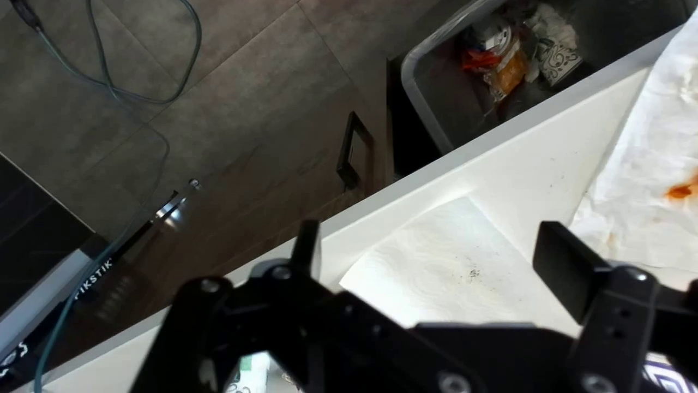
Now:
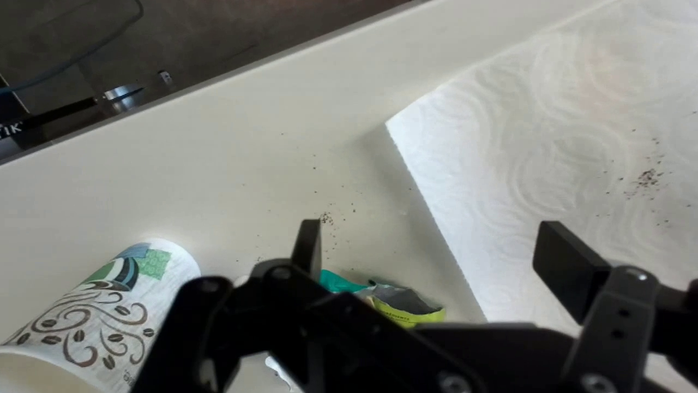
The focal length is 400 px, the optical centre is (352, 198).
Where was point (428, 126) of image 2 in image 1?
[359, 276]
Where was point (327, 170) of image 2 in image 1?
hidden
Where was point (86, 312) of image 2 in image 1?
out of view
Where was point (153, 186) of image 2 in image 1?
hidden
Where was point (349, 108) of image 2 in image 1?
[321, 273]
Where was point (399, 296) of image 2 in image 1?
hidden
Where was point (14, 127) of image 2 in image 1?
[107, 264]
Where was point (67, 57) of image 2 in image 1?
[113, 186]
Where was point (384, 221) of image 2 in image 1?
hidden
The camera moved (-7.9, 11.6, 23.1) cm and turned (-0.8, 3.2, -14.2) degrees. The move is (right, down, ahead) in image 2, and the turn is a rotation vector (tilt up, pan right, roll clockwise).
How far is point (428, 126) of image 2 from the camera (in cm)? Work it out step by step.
Same point in image 1: (359, 276)
Lens distortion: small
With the camera's turn undone = (359, 276) rotated by (0.8, -3.2, 14.2) degrees = (318, 267)
Shift in y = 267 - 126 = 141 px
Pixels from centre = 267 - 198 = 69 px
Depth = (focal length × move down - pixels from centre × move ahead) / shift = (400 × 11.6 - 69 × 23.1) / 141 = (4640 - 1593.9) / 141 = 3046.1 / 141 = 21.6 cm
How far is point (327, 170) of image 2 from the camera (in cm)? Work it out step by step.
Same point in image 1: hidden, so can't triangulate
Estimated depth ≈ 25.0 cm
